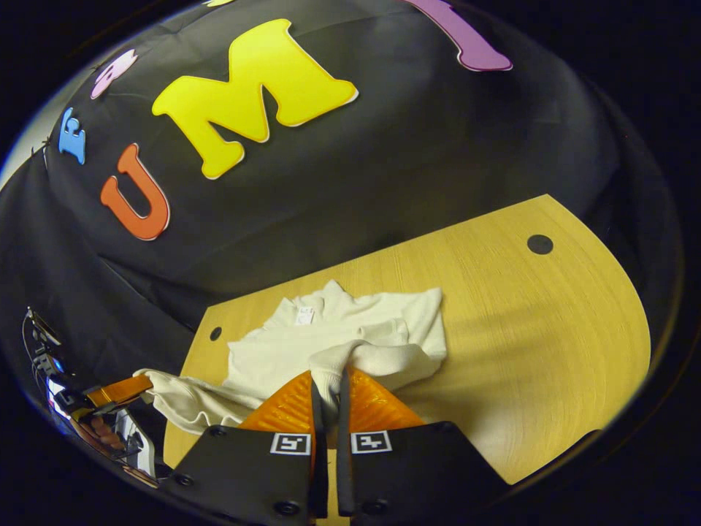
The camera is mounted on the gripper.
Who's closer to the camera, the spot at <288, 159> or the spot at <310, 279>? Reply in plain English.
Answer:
Going with the spot at <288, 159>.
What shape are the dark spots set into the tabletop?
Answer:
They are round.
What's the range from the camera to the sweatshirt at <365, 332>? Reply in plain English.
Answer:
Close to 378 mm.
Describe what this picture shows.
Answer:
A gripper with orange and black fingers holds part of a cream-coloured garment on a light wooden table, with colourful letters on a black cloth behind it.
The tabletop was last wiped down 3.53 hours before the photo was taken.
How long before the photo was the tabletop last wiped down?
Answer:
3.53 hours
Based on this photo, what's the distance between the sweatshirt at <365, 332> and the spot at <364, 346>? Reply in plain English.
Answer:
Around 239 mm.
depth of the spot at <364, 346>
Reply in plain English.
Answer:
Looks like 149 mm.
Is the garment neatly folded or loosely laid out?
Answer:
It is loosely laid out, with some creases and a sleeve being gripped.
